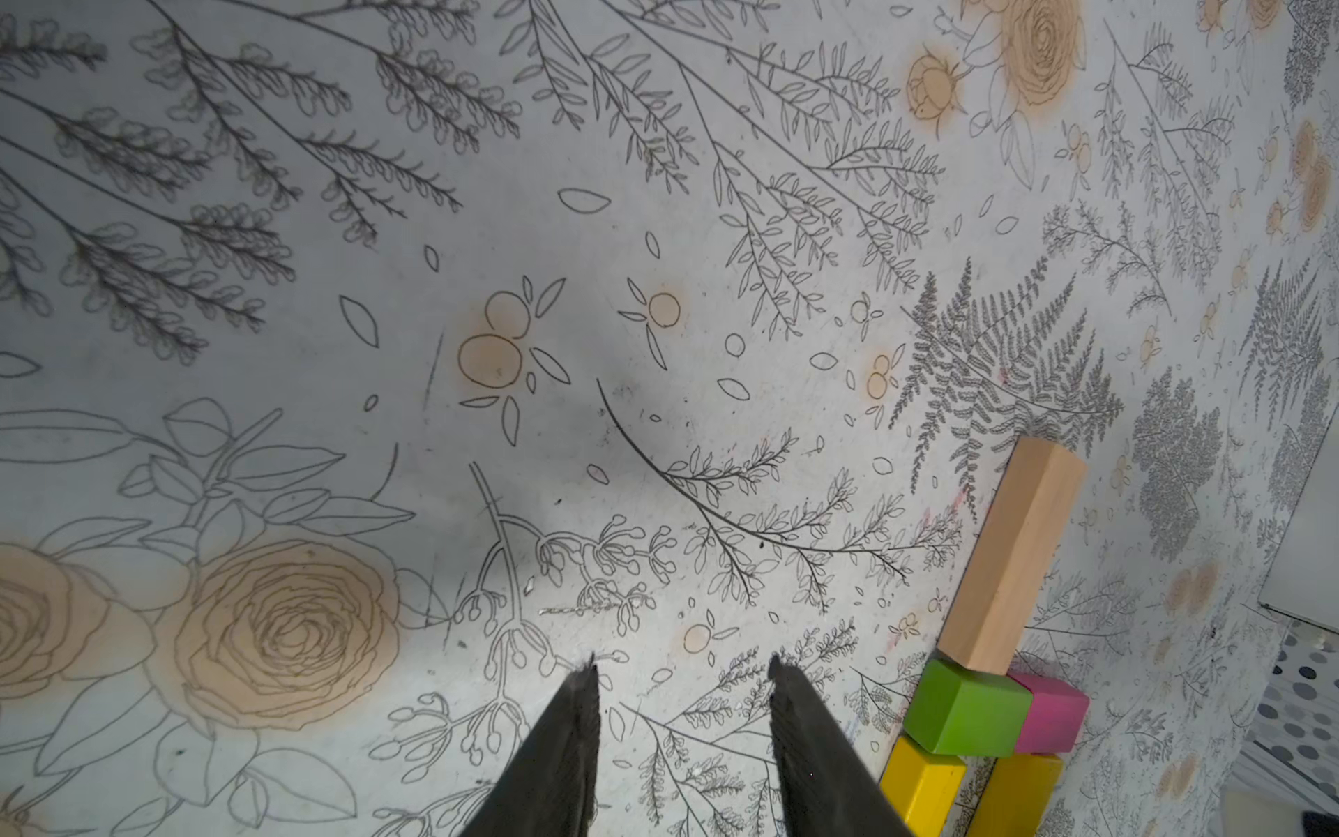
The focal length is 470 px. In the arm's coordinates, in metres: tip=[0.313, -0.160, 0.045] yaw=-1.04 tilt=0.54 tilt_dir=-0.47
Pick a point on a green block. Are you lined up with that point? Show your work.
Green block: at (969, 707)
Going straight down, the gripper lands at: (619, 602)
Error right in the picture ≈ 0.137 m
Error up in the picture ≈ -0.071 m
Picture right, in the arm's axes = (cos(yaw), sin(yaw)) = (cos(-1.04), sin(-1.04)) = (0.506, -0.862)
Picture up, in the arm's axes = (-sin(yaw), cos(yaw)) = (0.862, 0.506)
Move = error right * picture right + error up * picture up = 0.137 * (0.506, -0.862) + (-0.071) * (0.862, 0.506) = (0.008, -0.154) m
New position = tip + move = (0.313, -0.160) + (0.008, -0.154) = (0.321, -0.314) m
Length of the move = sqrt(0.008^2 + (-0.154)^2) = 0.154 m
Lined up (within 0.02 m)? 0.154 >= 0.02, so no
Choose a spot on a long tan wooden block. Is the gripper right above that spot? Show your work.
Long tan wooden block: at (1043, 475)
Going straight down, the gripper lands at: (619, 602)
Error right in the picture ≈ 0.163 m
Error up in the picture ≈ 0.015 m
Picture right, in the arm's axes = (cos(yaw), sin(yaw)) = (cos(-1.04), sin(-1.04)) = (0.506, -0.862)
Picture up, in the arm's axes = (-sin(yaw), cos(yaw)) = (0.862, 0.506)
Move = error right * picture right + error up * picture up = 0.163 * (0.506, -0.862) + 0.015 * (0.862, 0.506) = (0.095, -0.133) m
New position = tip + move = (0.313, -0.160) + (0.095, -0.133) = (0.408, -0.293) m
Length of the move = sqrt(0.095^2 + (-0.133)^2) = 0.163 m
Lined up (within 0.02 m)? 0.163 >= 0.02, so no
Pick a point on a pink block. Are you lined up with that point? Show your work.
Pink block: at (1053, 725)
Going straight down, the gripper lands at: (619, 602)
Error right in the picture ≈ 0.210 m
Error up in the picture ≈ -0.109 m
Picture right, in the arm's axes = (cos(yaw), sin(yaw)) = (cos(-1.04), sin(-1.04)) = (0.506, -0.862)
Picture up, in the arm's axes = (-sin(yaw), cos(yaw)) = (0.862, 0.506)
Move = error right * picture right + error up * picture up = 0.210 * (0.506, -0.862) + (-0.109) * (0.862, 0.506) = (0.012, -0.236) m
New position = tip + move = (0.313, -0.160) + (0.012, -0.236) = (0.325, -0.396) m
Length of the move = sqrt(0.012^2 + (-0.236)^2) = 0.236 m
Lined up (within 0.02 m)? 0.236 >= 0.02, so no
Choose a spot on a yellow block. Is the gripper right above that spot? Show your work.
Yellow block: at (923, 777)
Going straight down, the gripper lands at: (619, 602)
Error right in the picture ≈ 0.118 m
Error up in the picture ≈ -0.096 m
Picture right, in the arm's axes = (cos(yaw), sin(yaw)) = (cos(-1.04), sin(-1.04)) = (0.506, -0.862)
Picture up, in the arm's axes = (-sin(yaw), cos(yaw)) = (0.862, 0.506)
Move = error right * picture right + error up * picture up = 0.118 * (0.506, -0.862) + (-0.096) * (0.862, 0.506) = (-0.023, -0.150) m
New position = tip + move = (0.313, -0.160) + (-0.023, -0.150) = (0.290, -0.310) m
Length of the move = sqrt((-0.023)^2 + (-0.150)^2) = 0.152 m
Lined up (within 0.02 m)? 0.152 >= 0.02, so no
